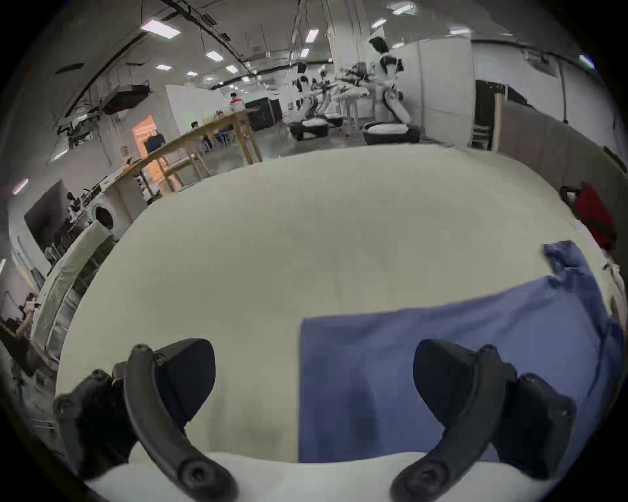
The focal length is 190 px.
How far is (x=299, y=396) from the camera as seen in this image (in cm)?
12.8

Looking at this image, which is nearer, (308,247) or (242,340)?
(242,340)

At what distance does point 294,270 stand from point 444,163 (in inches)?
23.50

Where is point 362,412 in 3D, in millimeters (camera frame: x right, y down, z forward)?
(38, 127, 107)

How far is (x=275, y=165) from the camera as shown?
2.008 feet

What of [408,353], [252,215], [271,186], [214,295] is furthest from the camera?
[271,186]

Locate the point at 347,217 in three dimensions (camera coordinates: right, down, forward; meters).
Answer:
(0.055, -0.058, 0.307)

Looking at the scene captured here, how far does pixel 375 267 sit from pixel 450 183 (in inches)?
13.71

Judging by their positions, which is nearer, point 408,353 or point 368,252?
point 408,353

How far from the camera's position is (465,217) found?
0.262 metres

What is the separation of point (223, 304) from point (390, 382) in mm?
205

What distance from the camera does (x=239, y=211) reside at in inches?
15.44

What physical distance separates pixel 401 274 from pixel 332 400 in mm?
156

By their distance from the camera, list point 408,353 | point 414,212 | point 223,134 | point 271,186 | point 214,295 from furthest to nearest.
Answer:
point 223,134, point 271,186, point 414,212, point 214,295, point 408,353

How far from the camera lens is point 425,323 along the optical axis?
150mm

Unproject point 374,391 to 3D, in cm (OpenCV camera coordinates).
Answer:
(4.8, 11.2, 11.7)

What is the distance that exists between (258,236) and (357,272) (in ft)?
0.588

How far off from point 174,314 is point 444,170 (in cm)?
70.2

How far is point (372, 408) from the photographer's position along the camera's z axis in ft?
0.354

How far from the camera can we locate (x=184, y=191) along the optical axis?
66.9cm

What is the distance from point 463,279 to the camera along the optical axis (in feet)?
0.592

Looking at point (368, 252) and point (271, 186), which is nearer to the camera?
point (368, 252)

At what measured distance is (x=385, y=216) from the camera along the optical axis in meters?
0.293
